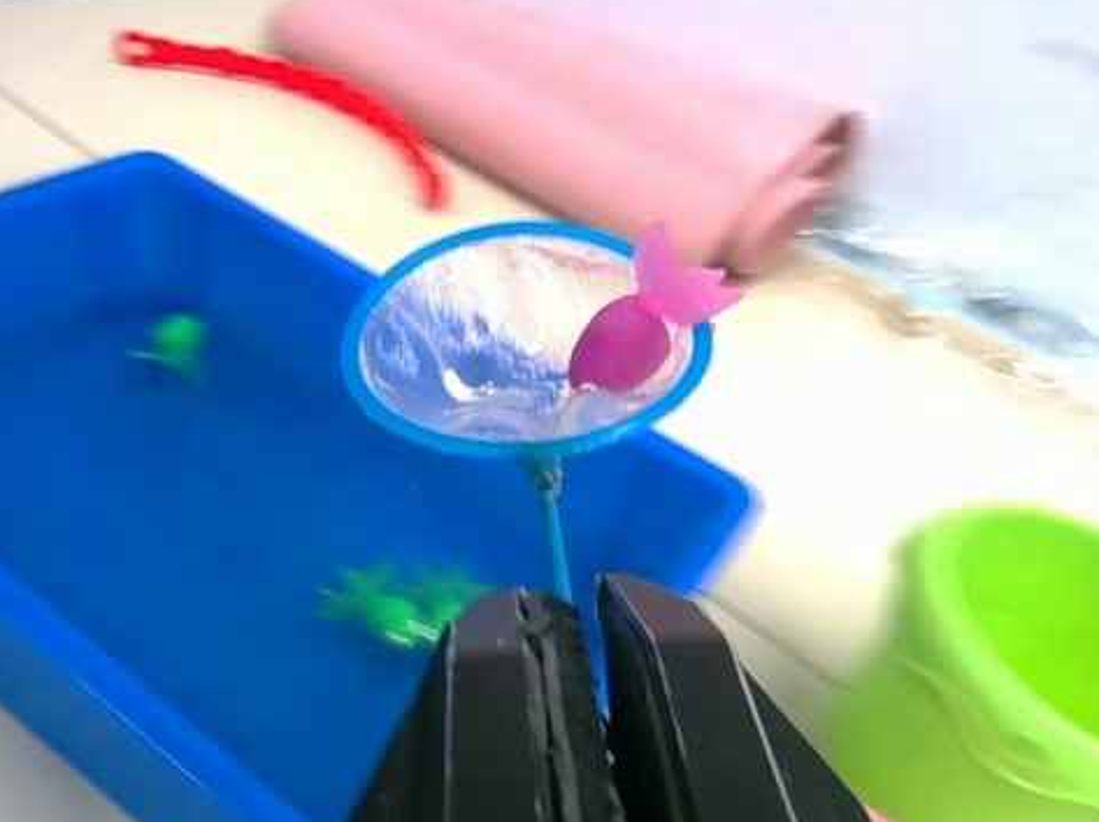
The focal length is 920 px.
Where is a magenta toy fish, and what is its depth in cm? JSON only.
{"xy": [621, 349], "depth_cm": 18.9}
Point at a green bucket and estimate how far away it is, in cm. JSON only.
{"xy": [977, 737], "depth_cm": 23.7}
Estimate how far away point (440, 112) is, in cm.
61.9
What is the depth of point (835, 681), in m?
0.336
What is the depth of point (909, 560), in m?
0.259
